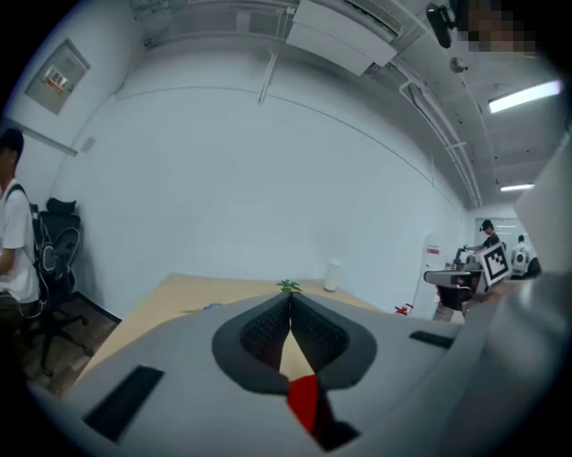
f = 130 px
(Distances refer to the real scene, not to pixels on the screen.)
Q: how far apart the spot at pixel 224,177 and the spot at pixel 298,173
A rough figure will do. Use a full sentence.
A: The Euclidean distance from the spot at pixel 224,177 to the spot at pixel 298,173 measures 50 cm.
Q: How far is the spot at pixel 222,132 located from the spot at pixel 197,209? A rough figure will do. Use a full sentence.
A: The 3D distance between the spot at pixel 222,132 and the spot at pixel 197,209 comes to 56 cm.
Q: Say whether the spot at pixel 170,227 is located less than 30 cm from the camera that shot this. Answer yes or no.
A: no
Q: i need the depth for the spot at pixel 197,209
A rough figure will do. Tell me briefly.
A: The depth of the spot at pixel 197,209 is 75 cm.
Q: How far back from the lens is the spot at pixel 381,150? A rough figure will do. Use a full sentence.
A: The estimated depth of the spot at pixel 381,150 from the camera is 114 cm.
